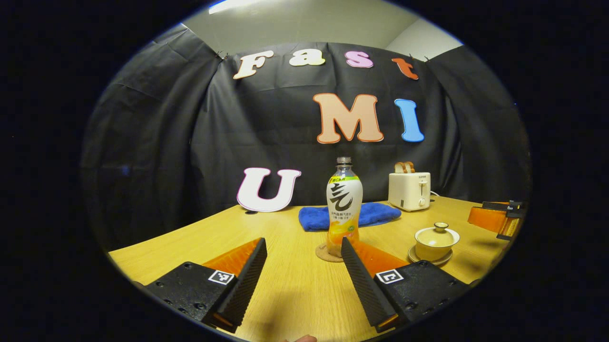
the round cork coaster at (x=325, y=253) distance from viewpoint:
25.3 cm
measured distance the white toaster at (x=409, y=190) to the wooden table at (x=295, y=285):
49.3 cm
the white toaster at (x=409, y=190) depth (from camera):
44.4 cm
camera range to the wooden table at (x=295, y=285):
16.2 cm
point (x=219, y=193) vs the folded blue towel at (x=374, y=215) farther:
point (x=219, y=193)
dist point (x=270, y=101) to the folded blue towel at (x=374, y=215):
79.5 cm
